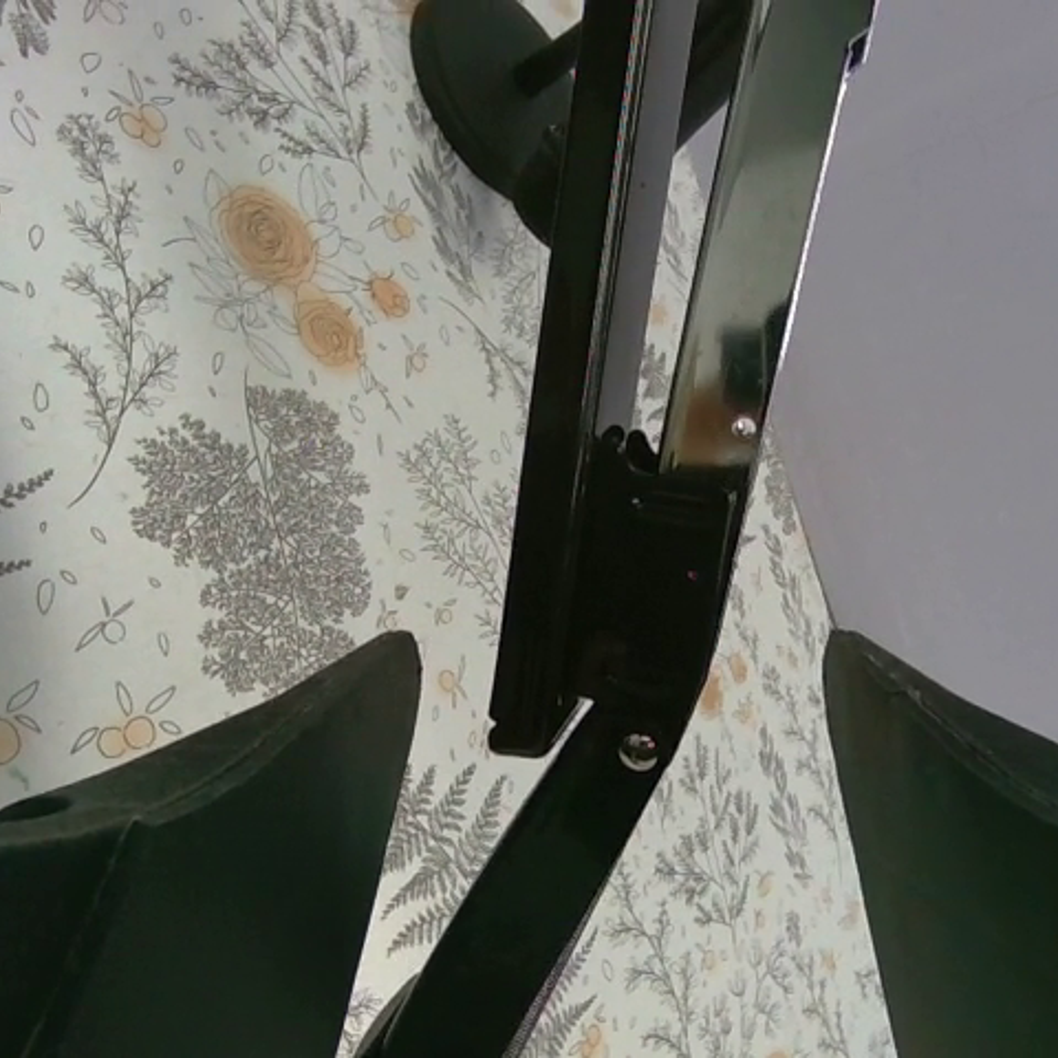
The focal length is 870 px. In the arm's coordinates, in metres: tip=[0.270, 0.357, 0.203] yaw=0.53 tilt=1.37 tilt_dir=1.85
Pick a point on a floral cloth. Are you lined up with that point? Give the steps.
Floral cloth: at (232, 307)
Where the gripper would land if it went straight down: (146, 745)
Gap right in the picture ~ -0.003 m
Gap up in the picture ~ 0.155 m
Picture right, in the arm's axes = (cos(yaw), sin(yaw)) = (cos(0.53), sin(0.53)) = (0.863, 0.506)
Picture up, in the arm's axes = (-sin(yaw), cos(yaw)) = (-0.506, 0.863)
Move = gap right * picture right + gap up * picture up = -0.003 * (0.863, 0.506) + 0.155 * (-0.506, 0.863) = (-0.081, 0.132) m
Goal = tip + move = (0.270, 0.357) + (-0.081, 0.132) = (0.189, 0.489) m
Length of the move = sqrt((-0.081)**2 + 0.132**2) = 0.155 m
Lined up (within 0.02 m)? 0.155 >= 0.02, so no
